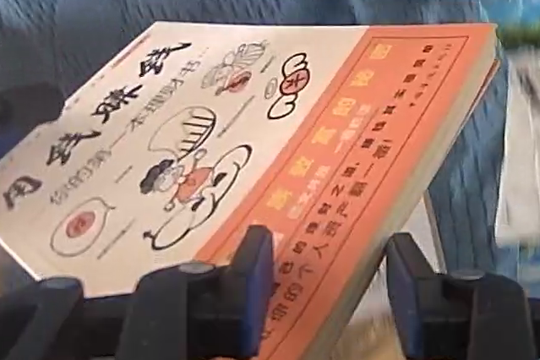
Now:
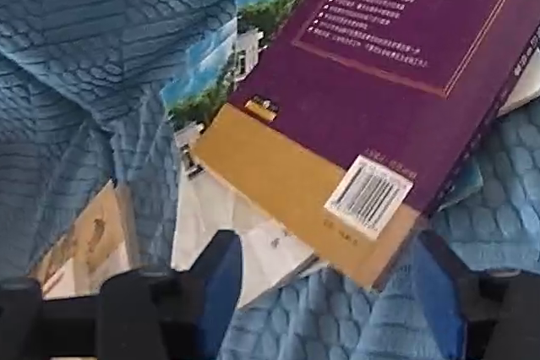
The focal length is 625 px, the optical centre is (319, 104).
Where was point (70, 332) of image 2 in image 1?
on the gripper
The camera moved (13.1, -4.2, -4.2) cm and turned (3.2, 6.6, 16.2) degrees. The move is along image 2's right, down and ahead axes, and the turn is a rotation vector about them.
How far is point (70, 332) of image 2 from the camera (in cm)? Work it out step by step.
Same point in image 1: it moves with the camera, so can't triangulate
Depth by eye: about 8.1 cm
